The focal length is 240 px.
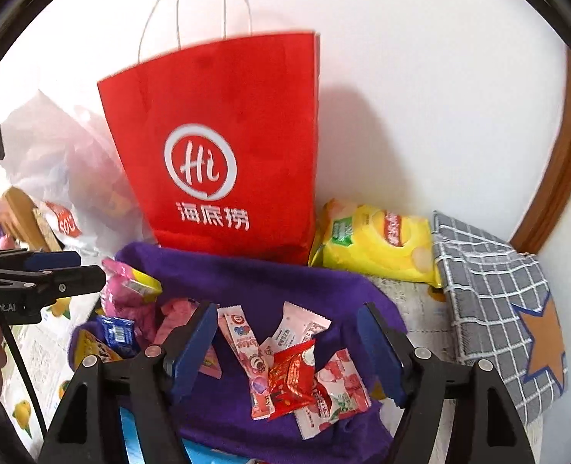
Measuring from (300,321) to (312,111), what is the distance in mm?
193

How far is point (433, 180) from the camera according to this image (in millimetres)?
311

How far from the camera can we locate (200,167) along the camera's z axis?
8.46 inches

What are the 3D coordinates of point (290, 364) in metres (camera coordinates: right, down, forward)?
(0.004, 0.114, 0.181)

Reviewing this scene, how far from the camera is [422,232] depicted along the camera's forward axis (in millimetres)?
300

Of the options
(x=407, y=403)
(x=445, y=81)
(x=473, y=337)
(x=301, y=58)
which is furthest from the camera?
(x=445, y=81)

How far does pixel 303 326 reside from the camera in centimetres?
22.5

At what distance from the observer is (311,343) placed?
0.192 m

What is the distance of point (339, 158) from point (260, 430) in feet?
1.133

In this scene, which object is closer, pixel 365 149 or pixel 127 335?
pixel 127 335

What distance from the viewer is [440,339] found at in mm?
222

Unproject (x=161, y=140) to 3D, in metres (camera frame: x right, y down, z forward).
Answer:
(-0.123, -0.092, 0.201)

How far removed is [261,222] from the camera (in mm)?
248

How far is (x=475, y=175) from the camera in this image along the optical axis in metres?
0.287

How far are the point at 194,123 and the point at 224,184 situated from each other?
6.8cm

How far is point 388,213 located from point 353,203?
53mm

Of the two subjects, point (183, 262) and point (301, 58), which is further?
point (183, 262)

